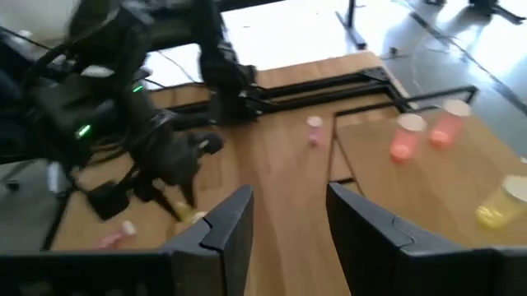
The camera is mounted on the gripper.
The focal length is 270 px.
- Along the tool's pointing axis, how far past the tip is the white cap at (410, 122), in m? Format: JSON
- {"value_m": 0.195}
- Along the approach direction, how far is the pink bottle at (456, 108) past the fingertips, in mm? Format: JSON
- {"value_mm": 206}
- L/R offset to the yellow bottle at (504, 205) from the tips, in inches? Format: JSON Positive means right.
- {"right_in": 8.3}
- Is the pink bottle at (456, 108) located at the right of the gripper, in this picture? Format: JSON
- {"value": true}
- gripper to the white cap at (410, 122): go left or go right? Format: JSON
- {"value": "right"}
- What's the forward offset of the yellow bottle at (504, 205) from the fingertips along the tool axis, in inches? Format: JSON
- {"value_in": 4.7}
